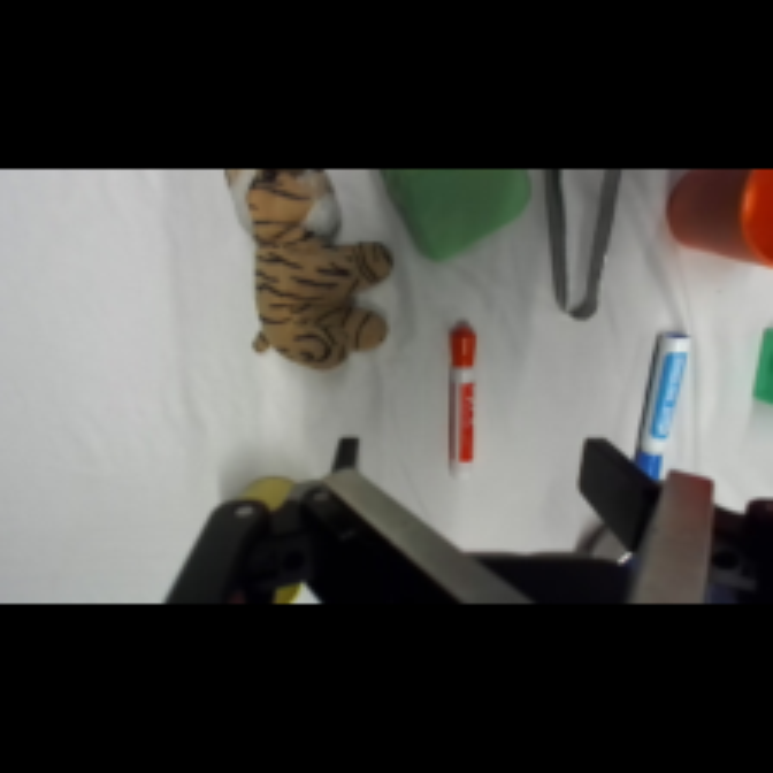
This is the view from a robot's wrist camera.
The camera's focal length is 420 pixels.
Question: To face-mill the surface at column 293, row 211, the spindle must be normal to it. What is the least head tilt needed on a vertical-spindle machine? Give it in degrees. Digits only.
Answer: 18

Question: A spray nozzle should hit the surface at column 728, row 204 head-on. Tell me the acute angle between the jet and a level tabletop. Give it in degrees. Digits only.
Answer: 8

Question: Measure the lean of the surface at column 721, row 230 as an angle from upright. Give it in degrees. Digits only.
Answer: 9

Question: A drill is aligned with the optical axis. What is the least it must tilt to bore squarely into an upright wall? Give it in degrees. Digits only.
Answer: 72

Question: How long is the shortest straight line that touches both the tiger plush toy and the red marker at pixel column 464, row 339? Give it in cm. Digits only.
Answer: 5.0

